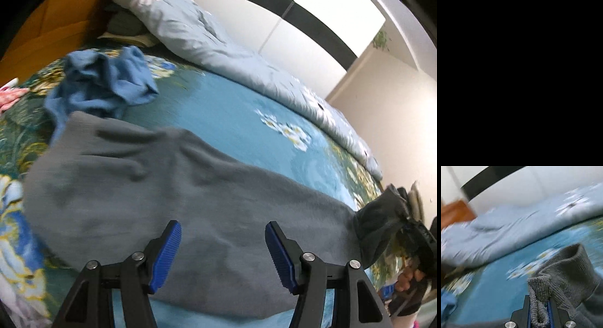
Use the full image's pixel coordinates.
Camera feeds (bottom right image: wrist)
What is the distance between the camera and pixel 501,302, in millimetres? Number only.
443
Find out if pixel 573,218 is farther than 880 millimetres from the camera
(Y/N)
N
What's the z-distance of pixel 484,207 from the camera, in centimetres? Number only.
193.2
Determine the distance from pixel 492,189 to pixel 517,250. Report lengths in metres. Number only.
1.411
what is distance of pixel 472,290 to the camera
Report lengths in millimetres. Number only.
646
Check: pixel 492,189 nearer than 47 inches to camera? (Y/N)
N
